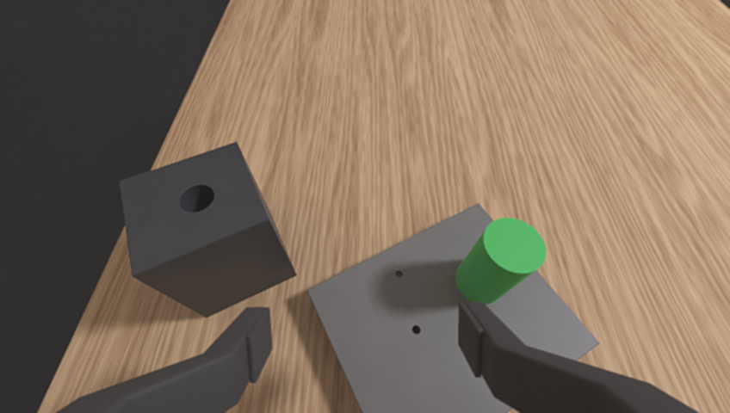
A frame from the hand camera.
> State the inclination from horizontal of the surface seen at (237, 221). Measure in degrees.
around 0°
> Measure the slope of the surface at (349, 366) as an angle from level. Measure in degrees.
around 0°
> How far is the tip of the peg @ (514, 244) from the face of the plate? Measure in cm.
around 5 centimetres
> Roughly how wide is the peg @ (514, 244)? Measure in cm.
around 3 centimetres
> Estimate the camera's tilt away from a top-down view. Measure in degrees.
around 32°
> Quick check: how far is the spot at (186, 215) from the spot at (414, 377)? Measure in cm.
around 14 centimetres
